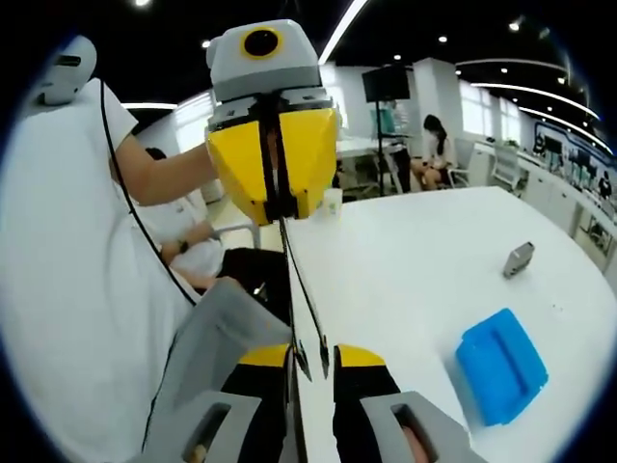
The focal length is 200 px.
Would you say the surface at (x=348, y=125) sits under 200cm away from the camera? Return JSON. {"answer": false}
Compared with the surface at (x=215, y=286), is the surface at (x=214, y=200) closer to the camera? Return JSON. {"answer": false}
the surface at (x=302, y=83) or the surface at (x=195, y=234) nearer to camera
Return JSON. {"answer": "surface at (x=302, y=83)"}
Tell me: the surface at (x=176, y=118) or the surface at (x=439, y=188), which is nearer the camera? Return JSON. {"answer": "surface at (x=439, y=188)"}
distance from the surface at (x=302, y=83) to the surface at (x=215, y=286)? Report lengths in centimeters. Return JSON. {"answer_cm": 26}
